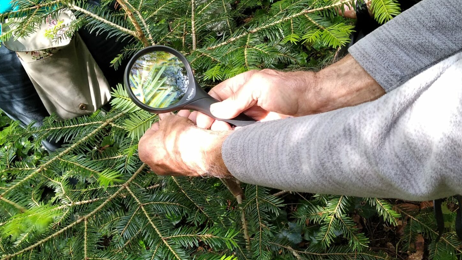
Who's closer to the camera, the beige canvas bag at column 61, row 68 or the magnifying glass lens at column 159, row 79? The magnifying glass lens is nearer the lens.
What distance is the magnifying glass at column 168, row 83 from the camera at? Answer in centimeters. Depth: 56.3 cm.
The magnifying glass at column 168, row 83: how long? Answer in centimeters. Roughly 18.2 cm.
Determine the physical width of the magnifying glass lens at column 159, row 79. Answer in centimeters. Maybe 7.7 cm.
Find the true width of the magnifying glass at column 168, row 83. Answer in centimeters. I'd estimate 8.5 cm.
